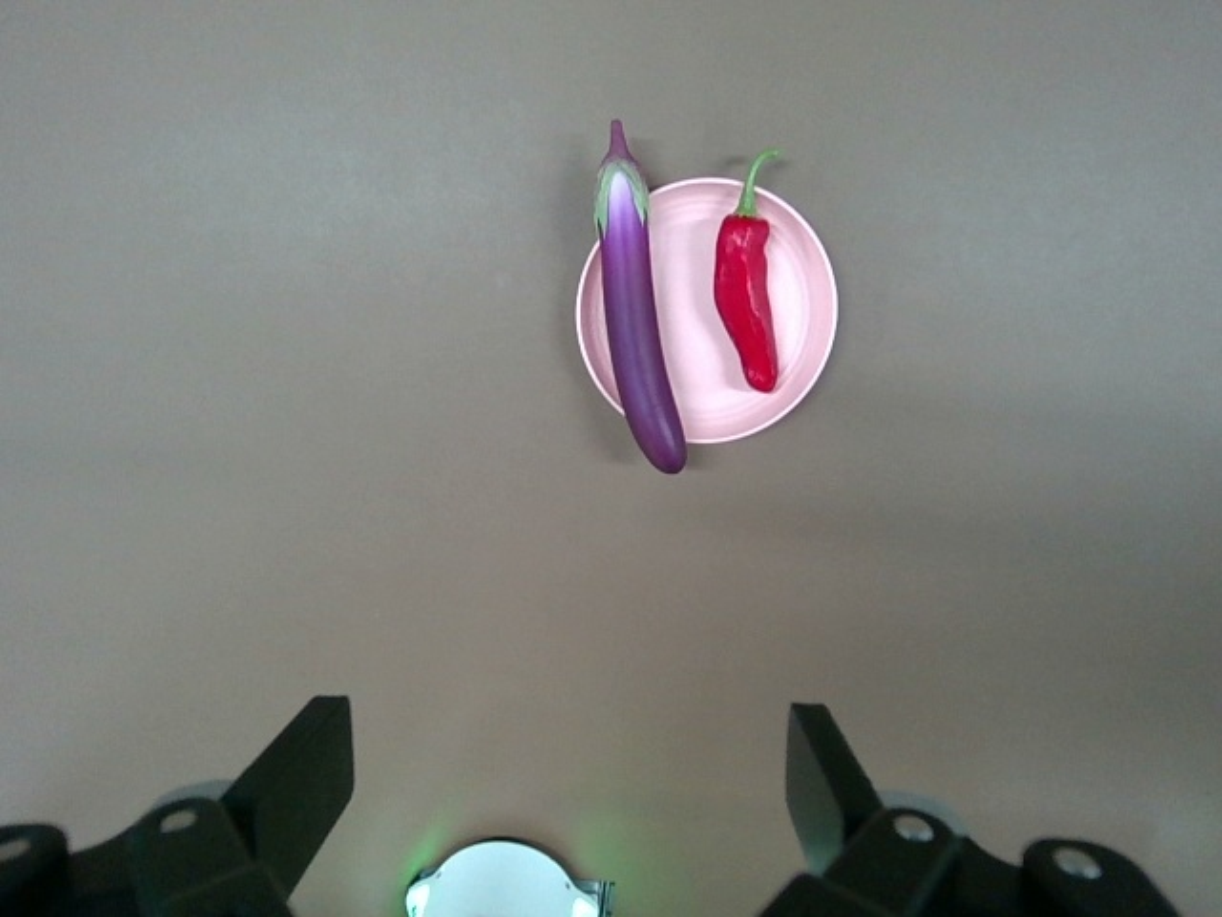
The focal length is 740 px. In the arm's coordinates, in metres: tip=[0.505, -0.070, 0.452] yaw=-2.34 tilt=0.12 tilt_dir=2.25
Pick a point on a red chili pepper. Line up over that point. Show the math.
Red chili pepper: at (739, 277)
Spot straight below the gripper: (612, 425)
Error right in the picture ≈ 0.098 m
Error up in the picture ≈ 0.116 m
Picture right, in the arm's axes = (cos(yaw), sin(yaw)) = (cos(-2.34), sin(-2.34)) = (-0.696, -0.718)
Picture up, in the arm's axes = (-sin(yaw), cos(yaw)) = (0.718, -0.696)
Move = error right · picture right + error up · picture up = 0.098 · (-0.696, -0.718) + 0.116 · (0.718, -0.696) = (0.015, -0.151) m
Target = tip + move = (0.505, -0.070) + (0.015, -0.151) = (0.520, -0.221) m
Length of the move = √(0.015² + (-0.151)²) = 0.152 m
Lined up to begin with (within 0.02 m)? 0.152 ≥ 0.02, so no
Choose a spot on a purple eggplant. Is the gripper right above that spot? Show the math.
Purple eggplant: at (621, 209)
Spot straight below the gripper: (612, 425)
Error right in the picture ≈ 0.012 m
Error up in the picture ≈ 0.162 m
Picture right, in the arm's axes = (cos(yaw), sin(yaw)) = (cos(-2.34), sin(-2.34)) = (-0.696, -0.718)
Picture up, in the arm's axes = (-sin(yaw), cos(yaw)) = (0.718, -0.696)
Move = error right · picture right + error up · picture up = 0.012 · (-0.696, -0.718) + 0.162 · (0.718, -0.696) = (0.108, -0.121) m
Target = tip + move = (0.505, -0.070) + (0.108, -0.121) = (0.613, -0.191) m
Length of the move = √(0.108² + (-0.121)²) = 0.162 m
Lined up (within 0.02 m)? 0.162 ≥ 0.02, so no
